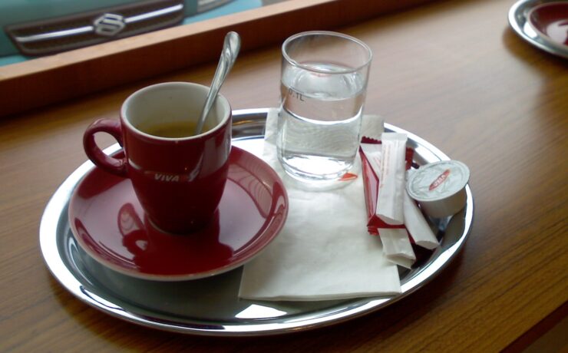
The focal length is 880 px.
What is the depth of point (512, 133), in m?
0.69
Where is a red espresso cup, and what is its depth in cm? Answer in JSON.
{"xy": [169, 153], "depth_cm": 49.9}
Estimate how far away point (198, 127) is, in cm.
54.1
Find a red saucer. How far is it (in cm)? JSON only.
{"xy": [179, 253], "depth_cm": 53.0}
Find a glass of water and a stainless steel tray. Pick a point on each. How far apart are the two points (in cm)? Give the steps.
Glass of water: pixel (321, 103), depth ≈ 59.3 cm
Stainless steel tray: pixel (223, 290), depth ≈ 52.3 cm
Offset across the image ≈ 13.1 cm
Depth offset = 59.3 - 52.3 = 7.0 cm
Distance = sqrt(offset across the image^2 + depth offset^2) = sqrt(13.1^2 + 7.0^2) = 14.9 cm
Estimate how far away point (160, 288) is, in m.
0.52
